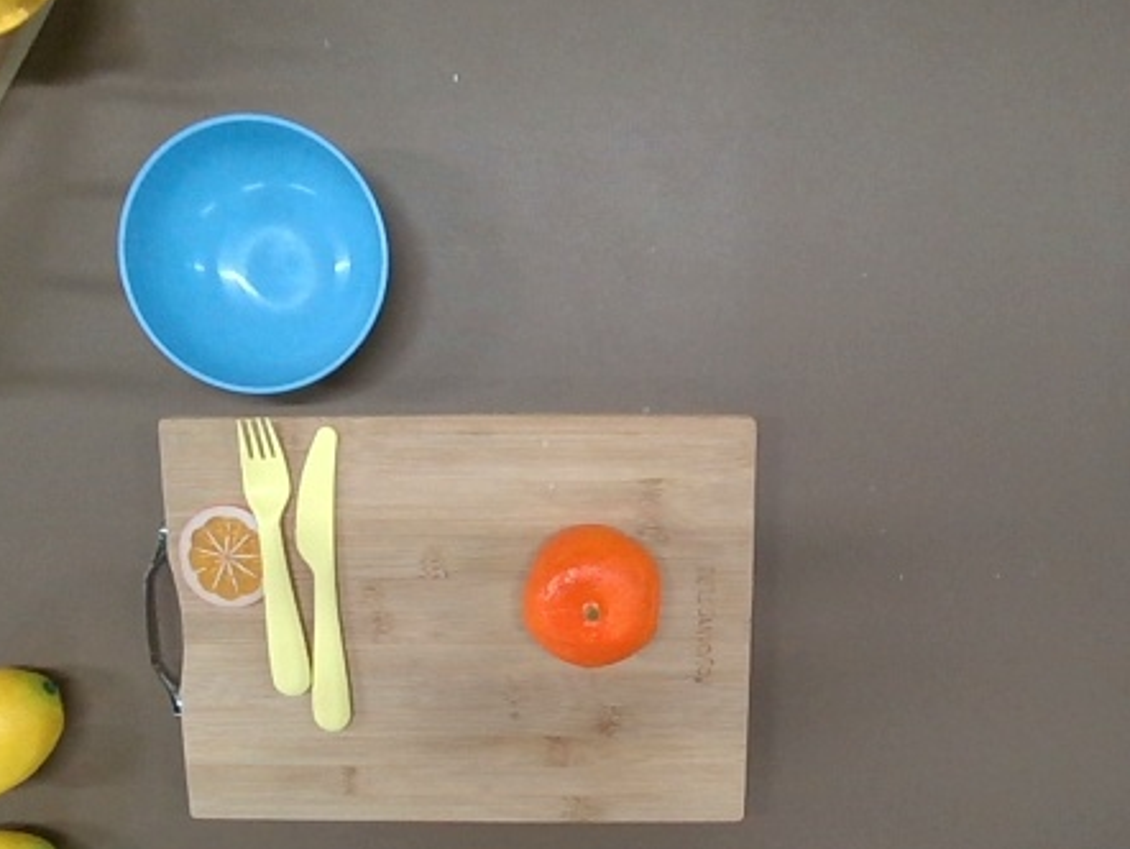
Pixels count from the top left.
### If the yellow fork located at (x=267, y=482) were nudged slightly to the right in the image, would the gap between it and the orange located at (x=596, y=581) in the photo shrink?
Yes.

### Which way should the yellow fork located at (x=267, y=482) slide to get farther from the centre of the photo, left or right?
Left.

